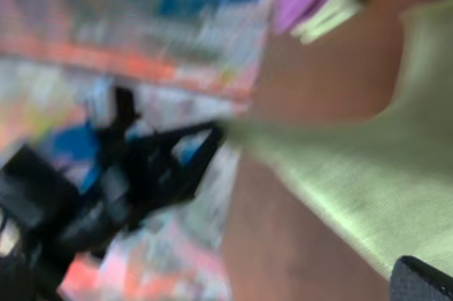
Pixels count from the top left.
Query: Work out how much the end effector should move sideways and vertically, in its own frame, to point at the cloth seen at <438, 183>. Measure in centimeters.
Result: 14 centimetres right and 4 centimetres down
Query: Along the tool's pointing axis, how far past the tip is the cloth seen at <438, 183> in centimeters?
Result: 12 centimetres
